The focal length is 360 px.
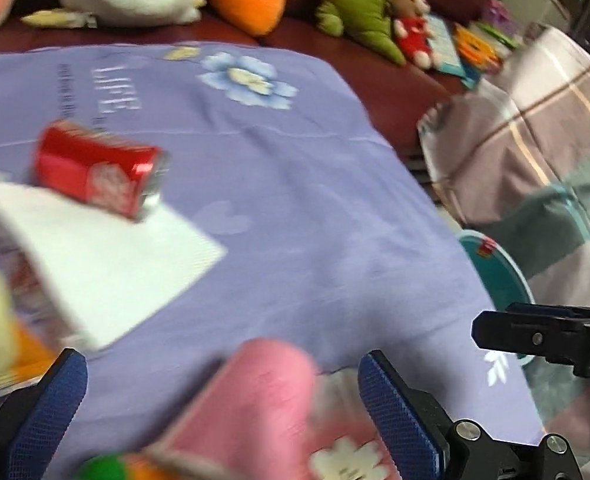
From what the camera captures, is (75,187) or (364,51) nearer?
(75,187)

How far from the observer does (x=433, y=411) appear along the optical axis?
0.083m

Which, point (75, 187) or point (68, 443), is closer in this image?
point (68, 443)

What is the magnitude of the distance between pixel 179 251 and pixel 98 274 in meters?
0.077

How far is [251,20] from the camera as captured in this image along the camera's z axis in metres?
0.764

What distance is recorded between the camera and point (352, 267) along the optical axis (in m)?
0.316

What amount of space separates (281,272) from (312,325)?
1.92 inches

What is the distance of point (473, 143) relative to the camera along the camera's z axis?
638 millimetres

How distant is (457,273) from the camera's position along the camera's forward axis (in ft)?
1.242

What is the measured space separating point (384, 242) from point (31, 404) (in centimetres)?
32.9

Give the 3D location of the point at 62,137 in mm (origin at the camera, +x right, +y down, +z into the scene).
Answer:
(-162, -77, 212)

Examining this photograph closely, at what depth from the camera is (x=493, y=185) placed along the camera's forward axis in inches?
24.45

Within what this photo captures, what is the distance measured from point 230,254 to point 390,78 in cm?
77.6

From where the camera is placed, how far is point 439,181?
0.683 meters

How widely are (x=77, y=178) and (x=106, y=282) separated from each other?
3.45 inches

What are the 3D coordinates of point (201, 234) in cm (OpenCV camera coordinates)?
(-7.2, -0.4, 27.2)

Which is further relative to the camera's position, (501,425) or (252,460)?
(501,425)

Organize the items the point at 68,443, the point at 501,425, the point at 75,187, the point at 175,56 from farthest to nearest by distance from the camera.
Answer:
the point at 175,56 → the point at 501,425 → the point at 75,187 → the point at 68,443

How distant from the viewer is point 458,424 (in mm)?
75

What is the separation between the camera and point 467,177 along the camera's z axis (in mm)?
635

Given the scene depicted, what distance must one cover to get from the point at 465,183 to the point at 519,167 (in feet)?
0.401

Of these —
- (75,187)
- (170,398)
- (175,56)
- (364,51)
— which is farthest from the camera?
(364,51)

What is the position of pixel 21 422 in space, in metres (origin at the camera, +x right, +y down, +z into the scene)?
(-0.061, 0.043, 0.058)
